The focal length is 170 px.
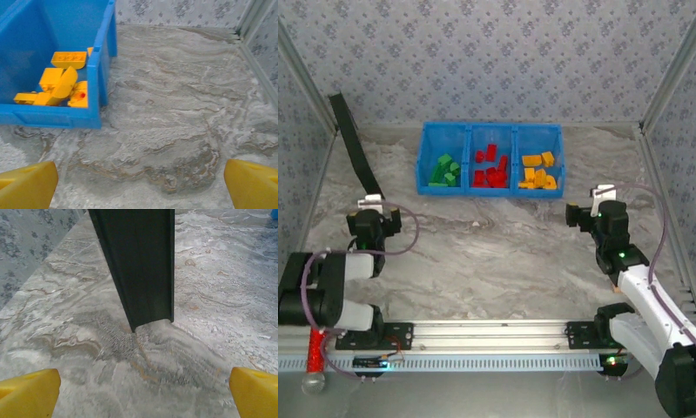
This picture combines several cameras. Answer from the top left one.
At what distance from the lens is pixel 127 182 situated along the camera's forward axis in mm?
226

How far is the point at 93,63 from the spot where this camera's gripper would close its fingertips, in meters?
0.14

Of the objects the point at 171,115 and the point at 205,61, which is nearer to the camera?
the point at 171,115

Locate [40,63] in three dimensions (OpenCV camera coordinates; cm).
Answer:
(-19.0, -7.8, 32.1)

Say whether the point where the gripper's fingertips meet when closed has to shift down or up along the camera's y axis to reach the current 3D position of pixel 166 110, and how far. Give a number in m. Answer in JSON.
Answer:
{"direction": "up", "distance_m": 0.025}

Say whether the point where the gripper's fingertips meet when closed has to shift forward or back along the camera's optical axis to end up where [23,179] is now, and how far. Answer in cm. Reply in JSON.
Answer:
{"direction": "back", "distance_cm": 2.3}

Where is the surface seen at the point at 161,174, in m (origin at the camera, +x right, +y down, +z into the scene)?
(0.031, 0.097, 0.233)

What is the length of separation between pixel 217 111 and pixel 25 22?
36.0cm

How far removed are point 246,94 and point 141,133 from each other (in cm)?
22.4

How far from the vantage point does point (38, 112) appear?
0.710ft

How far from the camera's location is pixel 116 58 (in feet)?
1.25

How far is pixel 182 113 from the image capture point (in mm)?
296

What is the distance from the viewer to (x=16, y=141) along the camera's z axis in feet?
0.83

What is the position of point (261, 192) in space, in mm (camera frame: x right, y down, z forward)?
(49, 35, 67)

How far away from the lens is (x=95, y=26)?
0.34 m

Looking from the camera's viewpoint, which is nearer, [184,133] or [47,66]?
[184,133]

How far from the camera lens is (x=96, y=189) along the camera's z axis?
219 millimetres

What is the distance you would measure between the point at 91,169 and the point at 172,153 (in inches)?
4.68

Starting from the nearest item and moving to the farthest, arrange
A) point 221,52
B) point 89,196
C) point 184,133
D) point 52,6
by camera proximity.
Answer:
1. point 89,196
2. point 184,133
3. point 52,6
4. point 221,52

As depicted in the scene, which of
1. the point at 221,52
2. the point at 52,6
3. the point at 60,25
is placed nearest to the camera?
the point at 52,6

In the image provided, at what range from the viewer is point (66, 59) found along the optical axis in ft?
1.08

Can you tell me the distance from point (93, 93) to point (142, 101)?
121 mm

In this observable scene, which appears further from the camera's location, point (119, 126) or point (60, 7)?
point (60, 7)

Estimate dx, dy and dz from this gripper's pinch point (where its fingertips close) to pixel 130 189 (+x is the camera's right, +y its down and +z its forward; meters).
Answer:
(-0.012, 0.075, 0.128)

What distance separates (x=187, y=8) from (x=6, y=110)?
1.586 ft

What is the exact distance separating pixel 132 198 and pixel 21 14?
12.68 inches

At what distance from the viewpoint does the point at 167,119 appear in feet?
0.94
